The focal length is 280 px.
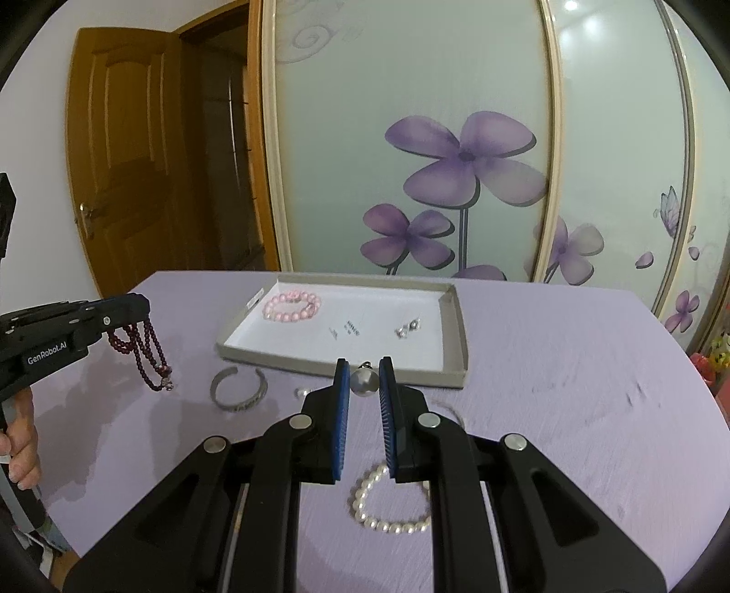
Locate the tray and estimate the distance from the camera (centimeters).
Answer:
(459, 338), 32.8 centimeters

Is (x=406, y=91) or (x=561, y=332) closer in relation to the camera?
(x=561, y=332)

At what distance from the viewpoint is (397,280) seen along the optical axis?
435 mm

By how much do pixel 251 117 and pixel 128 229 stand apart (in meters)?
0.976

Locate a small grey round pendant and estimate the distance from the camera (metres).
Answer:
[364, 382], 0.120 metres

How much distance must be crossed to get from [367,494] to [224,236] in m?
2.291

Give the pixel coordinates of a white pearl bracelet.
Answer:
(388, 507)

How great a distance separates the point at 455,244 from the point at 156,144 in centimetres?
164.6

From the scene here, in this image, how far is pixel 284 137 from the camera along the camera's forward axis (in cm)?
69.5

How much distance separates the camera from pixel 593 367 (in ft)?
0.886

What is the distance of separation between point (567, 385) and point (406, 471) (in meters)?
0.302

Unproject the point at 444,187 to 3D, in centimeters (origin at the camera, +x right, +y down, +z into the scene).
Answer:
(22.1, -30.0, 71.2)

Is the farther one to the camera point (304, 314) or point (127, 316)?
point (304, 314)

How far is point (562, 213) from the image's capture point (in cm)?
69.5

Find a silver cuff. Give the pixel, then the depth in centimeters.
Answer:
(238, 390), 27.9 centimeters

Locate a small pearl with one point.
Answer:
(301, 392)

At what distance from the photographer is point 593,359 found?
28.1 centimetres

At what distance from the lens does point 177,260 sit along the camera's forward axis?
147.3 cm

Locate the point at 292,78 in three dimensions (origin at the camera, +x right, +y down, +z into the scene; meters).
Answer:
(-0.202, -0.611, 0.597)

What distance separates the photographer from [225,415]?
0.815ft

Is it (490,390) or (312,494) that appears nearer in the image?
(312,494)

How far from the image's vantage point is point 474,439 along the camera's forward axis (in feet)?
0.242
